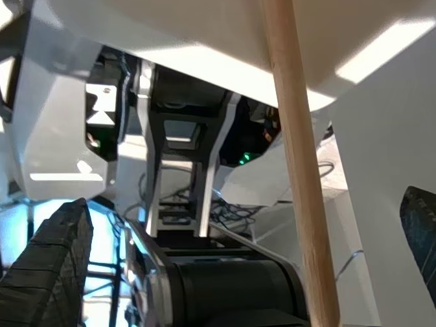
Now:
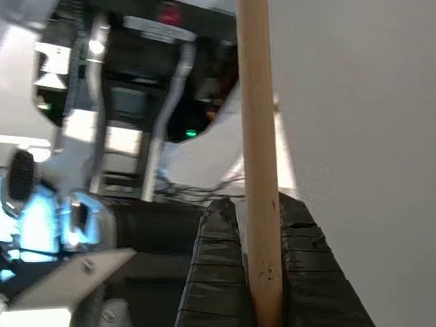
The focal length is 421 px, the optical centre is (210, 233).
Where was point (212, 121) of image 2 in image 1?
[271, 144]
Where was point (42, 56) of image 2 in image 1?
[91, 97]
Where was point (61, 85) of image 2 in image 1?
[111, 121]
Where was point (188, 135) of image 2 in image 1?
[245, 158]
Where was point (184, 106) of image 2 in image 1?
[239, 129]
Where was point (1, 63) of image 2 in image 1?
[50, 111]
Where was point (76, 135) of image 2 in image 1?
[129, 153]
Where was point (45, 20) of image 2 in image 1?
[89, 67]
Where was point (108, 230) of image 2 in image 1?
[163, 297]
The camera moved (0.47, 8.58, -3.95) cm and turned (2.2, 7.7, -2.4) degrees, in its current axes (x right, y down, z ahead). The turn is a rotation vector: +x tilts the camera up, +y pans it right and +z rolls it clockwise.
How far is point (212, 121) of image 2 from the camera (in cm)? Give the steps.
In image 1: (271, 144)
Lens distortion: small
Corrected for the turn = (271, 144) rotated by (-2.2, -7.7, 2.4) degrees = (217, 163)
Shift in y = 163 - 121 = 42 px
Pixels from centre = 163 - 233 = -70 px
Depth = (focal length × move down - pixels from centre × move ahead) / shift = (421 × 8.58 - (-70) × (-3.95)) / 42 = (3612.18 - 276.5) / 42 = 3335.68 / 42 = 79.4 cm
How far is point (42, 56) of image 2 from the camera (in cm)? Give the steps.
In image 1: (91, 97)
Lens distortion: small
Corrected for the turn = (91, 97) rotated by (-2.2, -7.7, 2.4) degrees = (35, 102)
Shift in y = 102 - 56 = 46 px
Pixels from centre = 102 - 233 = -131 px
Depth = (focal length × move down - pixels from centre × move ahead) / shift = (421 × 8.58 - (-131) × (-3.95)) / 46 = (3612.18 - 517.45) / 46 = 3094.73 / 46 = 67.3 cm
